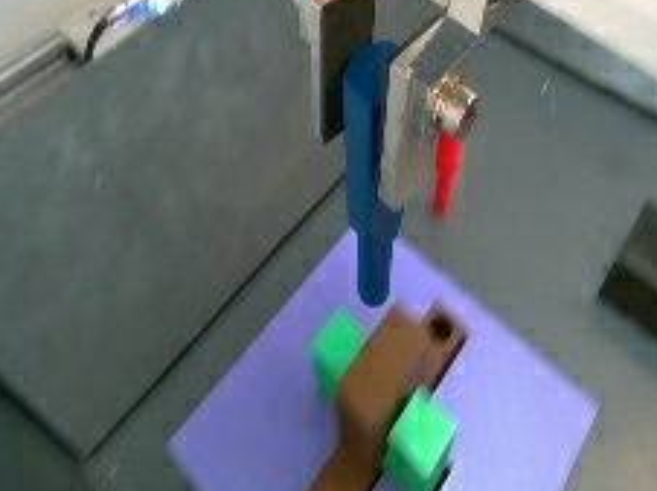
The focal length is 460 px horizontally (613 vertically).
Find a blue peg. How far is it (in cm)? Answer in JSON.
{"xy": [370, 169], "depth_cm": 15.3}
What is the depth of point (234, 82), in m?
0.463
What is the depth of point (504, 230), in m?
0.489
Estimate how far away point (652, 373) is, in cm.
40.5
